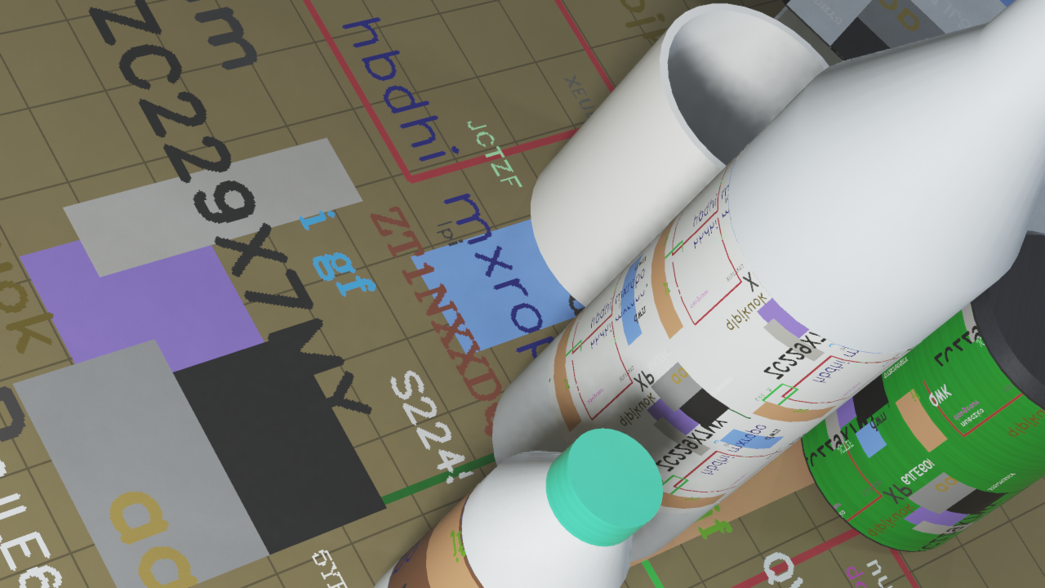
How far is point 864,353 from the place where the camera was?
643 millimetres

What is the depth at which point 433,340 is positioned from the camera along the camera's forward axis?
2.513 feet

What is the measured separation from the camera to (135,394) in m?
0.70

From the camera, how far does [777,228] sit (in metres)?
0.63

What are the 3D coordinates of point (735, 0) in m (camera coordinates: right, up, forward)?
(0.086, 0.119, 0.925)

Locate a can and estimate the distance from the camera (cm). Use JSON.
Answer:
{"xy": [944, 421], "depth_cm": 75.6}

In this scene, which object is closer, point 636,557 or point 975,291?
point 975,291

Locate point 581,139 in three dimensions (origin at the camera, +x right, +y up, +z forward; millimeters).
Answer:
(21, 54, 792)

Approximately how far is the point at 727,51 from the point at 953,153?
0.21 metres

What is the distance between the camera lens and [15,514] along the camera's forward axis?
0.66 m

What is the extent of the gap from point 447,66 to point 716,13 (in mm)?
110

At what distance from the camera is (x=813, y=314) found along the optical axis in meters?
0.63

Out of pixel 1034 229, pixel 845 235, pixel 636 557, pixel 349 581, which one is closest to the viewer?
pixel 845 235

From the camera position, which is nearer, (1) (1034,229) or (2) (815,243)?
(2) (815,243)

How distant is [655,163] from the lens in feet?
2.47

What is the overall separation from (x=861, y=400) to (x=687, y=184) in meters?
0.10

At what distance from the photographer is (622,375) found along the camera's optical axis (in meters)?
0.69

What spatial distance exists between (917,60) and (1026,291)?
16.9cm
